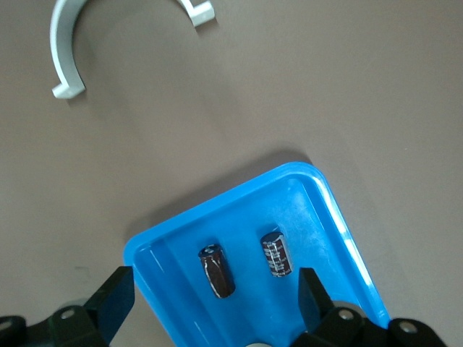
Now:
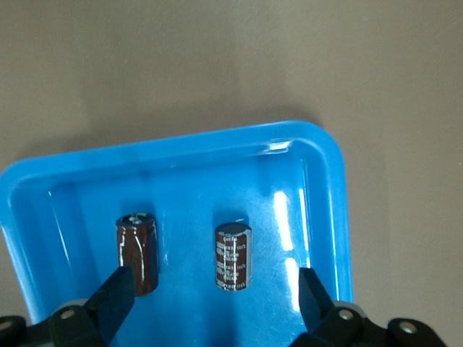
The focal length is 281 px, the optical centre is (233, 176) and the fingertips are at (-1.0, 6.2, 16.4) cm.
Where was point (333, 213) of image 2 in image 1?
[330, 210]
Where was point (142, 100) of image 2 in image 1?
[188, 178]
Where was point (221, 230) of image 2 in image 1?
[264, 240]
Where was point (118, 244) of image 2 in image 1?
[204, 268]
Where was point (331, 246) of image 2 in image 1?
[336, 229]
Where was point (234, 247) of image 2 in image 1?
[275, 248]
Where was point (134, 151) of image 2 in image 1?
[195, 212]
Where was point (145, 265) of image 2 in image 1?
[224, 276]
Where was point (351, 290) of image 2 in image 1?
[359, 253]
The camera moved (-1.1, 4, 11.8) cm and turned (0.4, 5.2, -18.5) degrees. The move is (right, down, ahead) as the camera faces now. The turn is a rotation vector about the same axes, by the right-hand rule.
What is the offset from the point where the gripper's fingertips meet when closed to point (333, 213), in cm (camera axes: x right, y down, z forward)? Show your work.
Match in image 1: (330, 210)
Lens distortion: small
With the camera's turn undone = (330, 210) rotated by (-0.4, -5.2, 18.5) degrees = (287, 235)
Parallax in x = 287 - 333 = -46 px
Pixels from centre = 287 - 233 = 54 px
Depth = (focal length * move right - pixels from centre * move ahead) / parallax = (281 * (-1.1) - 54 * 11.8) / (-46) = (-309.1 - 637.2) / (-46) = -946.3 / (-46) = 20.6 cm
Right of the camera = (x - centre x) * depth / focal length = (333 - 233) * 20.6 / 281 = 7.3 cm
Down from the camera = (y - centre y) * depth / focal length = (213 - 176) * 20.6 / 281 = 2.7 cm
From the fingertips = (right, down, depth) - fingertips = (7.3, 2.7, 20.6) - (-1.0, 6.2, 16.4) = (8.3, -3.5, 4.2) cm
Between the fingers? no
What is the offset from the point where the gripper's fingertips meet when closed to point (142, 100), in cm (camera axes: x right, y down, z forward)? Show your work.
Match in image 1: (188, 178)
Lens distortion: small
With the camera's turn undone = (188, 178) rotated by (-0.4, -5.2, 18.5) degrees = (163, 161)
Parallax in y = 161 - 100 = 61 px
Pixels from centre = 161 - 176 = -15 px
Depth = (focal length * move down - pixels from centre * move ahead) / parallax = (281 * 4 - (-15) * 11.8) / 61 = (1124 - (-177)) / 61 = 1301 / 61 = 21.3 cm
Right of the camera = (x - centre x) * depth / focal length = (142 - 233) * 21.3 / 281 = -6.9 cm
Down from the camera = (y - centre y) * depth / focal length = (100 - 176) * 21.3 / 281 = -5.8 cm
From the fingertips = (right, down, depth) - fingertips = (-6.9, -5.8, 21.3) - (-1.0, 6.2, 16.4) = (-5.9, -12.0, 4.9) cm
Between the fingers? no
